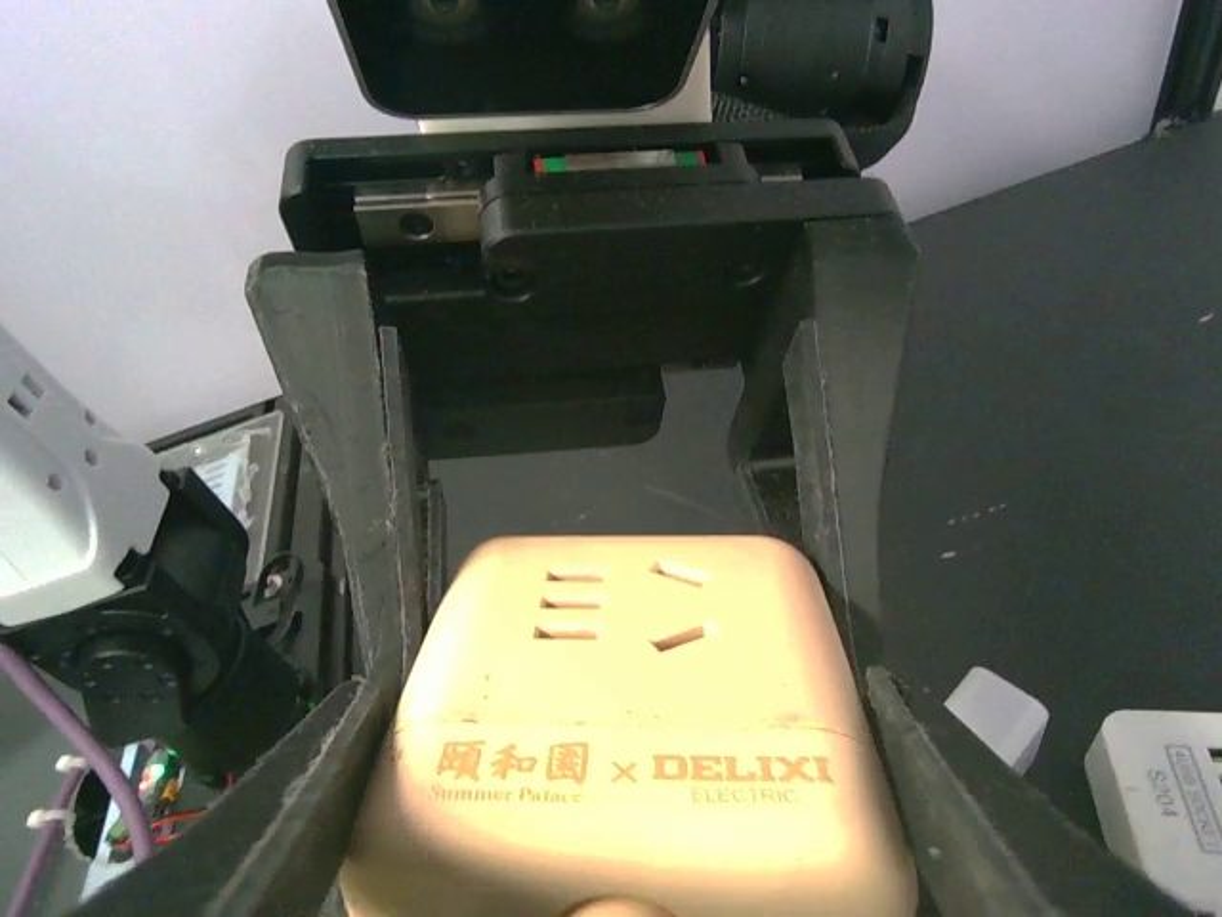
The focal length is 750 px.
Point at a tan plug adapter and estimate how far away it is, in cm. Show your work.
Pixel: (631, 736)
Edge pixels: (396, 726), (865, 726)
Size in pixels = 865 - 396 = 469 px
Real size: about 5.2 cm
Depth = focal length * real size / size in pixels = 750 * 5.2 / 469 = 8.3 cm
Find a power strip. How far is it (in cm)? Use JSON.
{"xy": [1152, 759], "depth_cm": 25.2}
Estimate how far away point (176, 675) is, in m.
0.30
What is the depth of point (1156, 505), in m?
0.35
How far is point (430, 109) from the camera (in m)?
0.12
